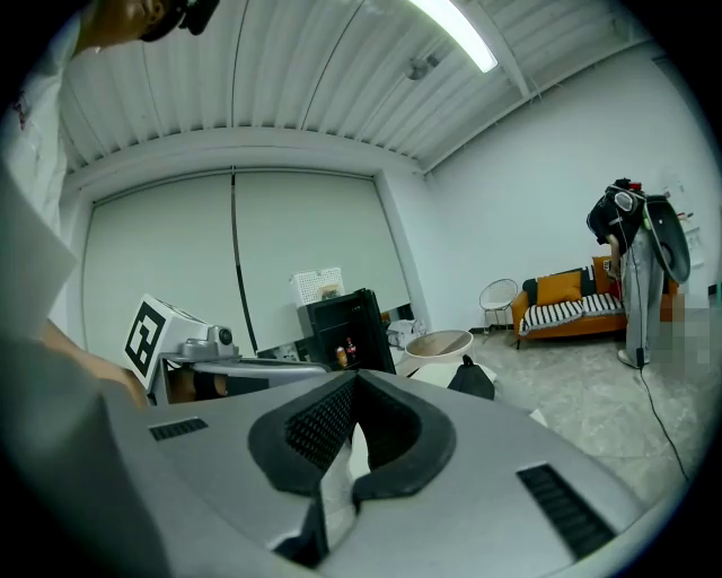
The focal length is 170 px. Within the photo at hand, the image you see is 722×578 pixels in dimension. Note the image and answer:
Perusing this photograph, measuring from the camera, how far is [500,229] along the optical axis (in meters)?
1.842

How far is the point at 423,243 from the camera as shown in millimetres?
2104

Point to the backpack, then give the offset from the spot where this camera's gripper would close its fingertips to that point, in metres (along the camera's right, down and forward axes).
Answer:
(472, 382), offset (0.494, 0.363, 0.492)

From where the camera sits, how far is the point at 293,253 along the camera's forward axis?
58.98 inches

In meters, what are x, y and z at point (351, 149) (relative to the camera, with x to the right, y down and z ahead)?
(-0.092, -1.637, 1.729)

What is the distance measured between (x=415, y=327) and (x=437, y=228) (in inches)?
61.31

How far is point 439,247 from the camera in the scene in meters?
2.275

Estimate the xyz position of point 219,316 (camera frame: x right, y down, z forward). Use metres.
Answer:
(-1.099, 0.243, 1.112)

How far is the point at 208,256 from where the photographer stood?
1.132 meters

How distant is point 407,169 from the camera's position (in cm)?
231.4

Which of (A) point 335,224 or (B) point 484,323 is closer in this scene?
(A) point 335,224

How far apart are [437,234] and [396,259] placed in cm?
83.4

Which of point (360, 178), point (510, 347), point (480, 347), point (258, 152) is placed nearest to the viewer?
point (258, 152)

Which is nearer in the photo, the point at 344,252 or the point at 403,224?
the point at 344,252

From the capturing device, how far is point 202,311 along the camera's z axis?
3.448 feet

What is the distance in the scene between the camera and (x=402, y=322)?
6.008 ft

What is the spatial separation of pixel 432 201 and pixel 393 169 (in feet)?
2.766

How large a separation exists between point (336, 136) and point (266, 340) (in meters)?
2.338
